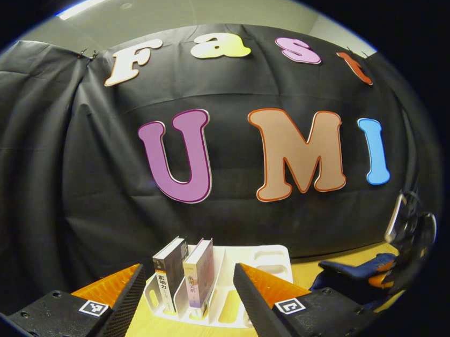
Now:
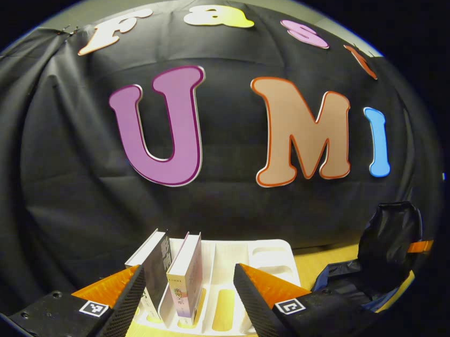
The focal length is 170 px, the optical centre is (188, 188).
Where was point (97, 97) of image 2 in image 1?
[126, 127]
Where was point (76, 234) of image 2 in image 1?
[108, 243]
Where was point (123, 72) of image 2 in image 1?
[147, 108]
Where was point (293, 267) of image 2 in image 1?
[288, 266]
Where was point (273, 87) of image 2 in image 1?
[267, 118]
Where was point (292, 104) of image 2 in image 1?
[284, 131]
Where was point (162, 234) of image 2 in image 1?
[180, 240]
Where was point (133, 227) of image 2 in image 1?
[157, 237]
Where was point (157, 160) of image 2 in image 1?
[179, 183]
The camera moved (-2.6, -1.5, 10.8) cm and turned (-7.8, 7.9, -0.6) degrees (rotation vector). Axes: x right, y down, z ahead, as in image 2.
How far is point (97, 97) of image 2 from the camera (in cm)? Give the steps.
Same point in image 1: (126, 127)
Lens distortion: too large to triangulate
Depth: about 39.4 cm
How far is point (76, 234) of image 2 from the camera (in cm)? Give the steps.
Same point in image 1: (108, 243)
Lens distortion: too large to triangulate
Depth: about 48.0 cm
